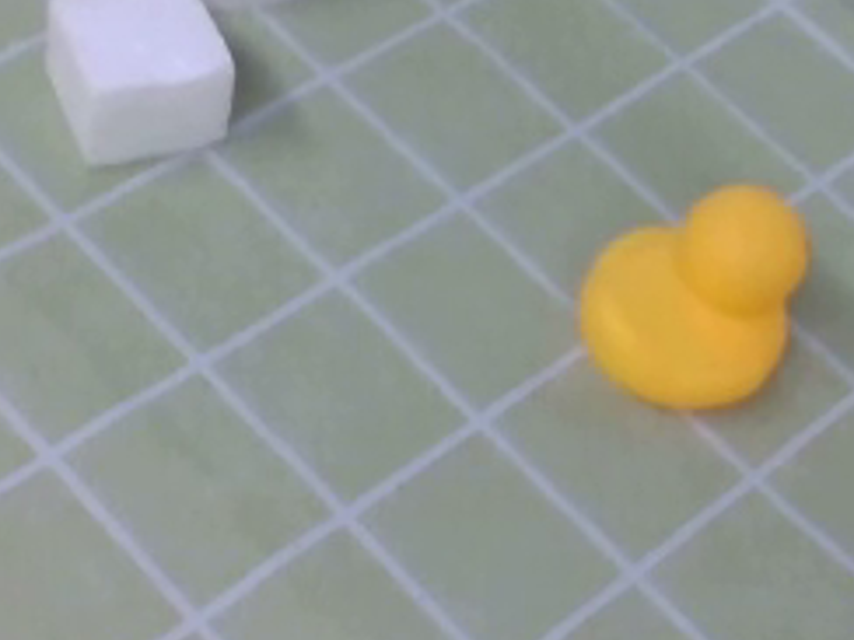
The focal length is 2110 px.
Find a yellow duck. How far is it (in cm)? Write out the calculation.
Position in the image: (687, 299)
Endpoints: (593, 358), (805, 260)
Size in pixels = sqrt((805 - 593)**2 + (358 - 260)**2) = 234 px
True size ~ 5.2 cm
Distance = focal length * true size / size in pixels = 2110 * 5.2 / 234 = 46.9 cm
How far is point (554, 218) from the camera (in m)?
0.51
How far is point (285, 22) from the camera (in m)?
0.53
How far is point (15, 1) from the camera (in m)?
0.51
